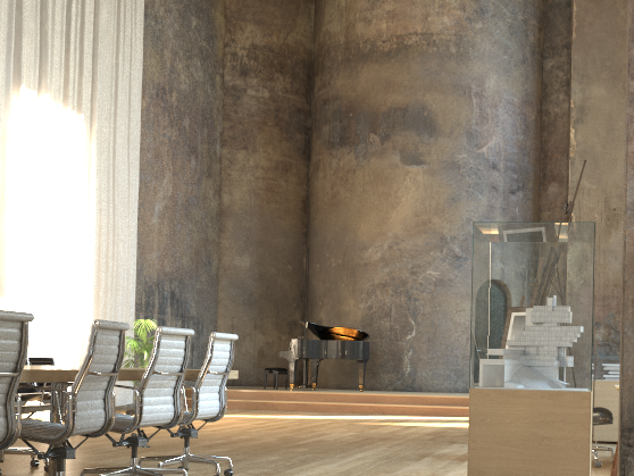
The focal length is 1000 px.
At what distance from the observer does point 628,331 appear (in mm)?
5512

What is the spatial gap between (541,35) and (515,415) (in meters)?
17.7

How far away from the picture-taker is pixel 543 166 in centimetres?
2108

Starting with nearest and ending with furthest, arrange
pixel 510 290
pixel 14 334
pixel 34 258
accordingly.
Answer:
pixel 14 334, pixel 34 258, pixel 510 290

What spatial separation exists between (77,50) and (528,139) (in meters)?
9.43

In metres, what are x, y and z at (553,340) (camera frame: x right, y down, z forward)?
(7.02, 3.01, 29.03)

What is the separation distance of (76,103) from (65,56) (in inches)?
27.4

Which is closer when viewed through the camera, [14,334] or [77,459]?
[14,334]

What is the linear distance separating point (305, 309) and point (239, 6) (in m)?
6.48

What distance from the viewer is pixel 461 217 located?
19.7m

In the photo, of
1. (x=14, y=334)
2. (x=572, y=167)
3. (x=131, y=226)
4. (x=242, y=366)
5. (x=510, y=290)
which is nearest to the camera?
(x=14, y=334)

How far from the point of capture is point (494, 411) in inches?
188

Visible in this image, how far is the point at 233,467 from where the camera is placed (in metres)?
7.76

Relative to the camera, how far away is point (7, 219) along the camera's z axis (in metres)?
13.6

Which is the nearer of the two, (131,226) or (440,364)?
(131,226)

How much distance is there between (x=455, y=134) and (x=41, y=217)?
8722 millimetres

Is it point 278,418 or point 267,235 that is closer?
point 278,418

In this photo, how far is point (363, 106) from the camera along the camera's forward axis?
20.5 m

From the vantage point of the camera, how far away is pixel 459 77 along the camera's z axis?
2003 cm

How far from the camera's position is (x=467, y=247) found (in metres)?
19.6

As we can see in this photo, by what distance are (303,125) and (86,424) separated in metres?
17.4

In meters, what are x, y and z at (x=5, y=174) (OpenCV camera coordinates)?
(-4.01, -0.79, 13.60)

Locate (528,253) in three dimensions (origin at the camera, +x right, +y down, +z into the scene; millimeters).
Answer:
(10666, 771, 49803)
